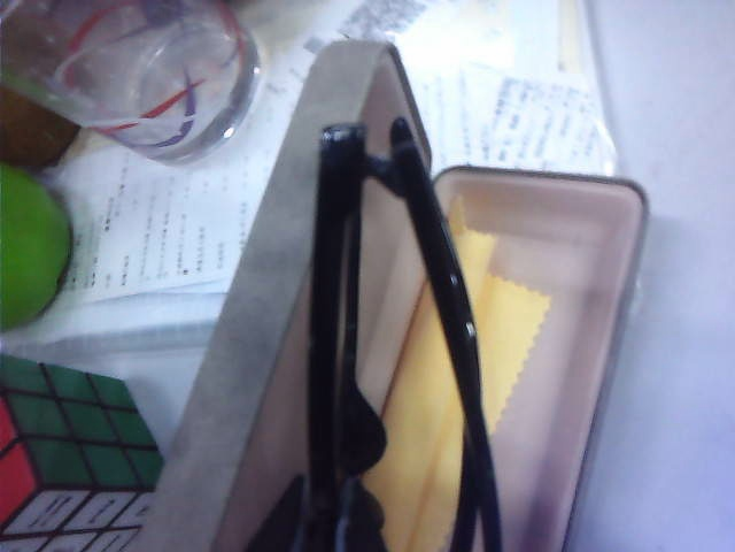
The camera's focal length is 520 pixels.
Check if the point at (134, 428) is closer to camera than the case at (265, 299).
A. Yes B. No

B

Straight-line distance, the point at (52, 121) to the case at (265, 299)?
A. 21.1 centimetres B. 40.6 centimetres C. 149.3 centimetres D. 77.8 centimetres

A

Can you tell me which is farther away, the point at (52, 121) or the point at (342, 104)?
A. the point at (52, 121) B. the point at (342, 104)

A

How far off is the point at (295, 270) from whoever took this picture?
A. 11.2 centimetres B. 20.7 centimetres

A

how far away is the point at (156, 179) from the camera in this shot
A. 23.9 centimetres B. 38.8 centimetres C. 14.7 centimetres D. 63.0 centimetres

A

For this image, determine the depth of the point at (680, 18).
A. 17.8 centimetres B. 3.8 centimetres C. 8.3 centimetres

A

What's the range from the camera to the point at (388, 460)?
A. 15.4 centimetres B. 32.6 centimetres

A

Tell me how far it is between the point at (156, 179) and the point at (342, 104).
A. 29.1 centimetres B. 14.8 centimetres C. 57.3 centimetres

B

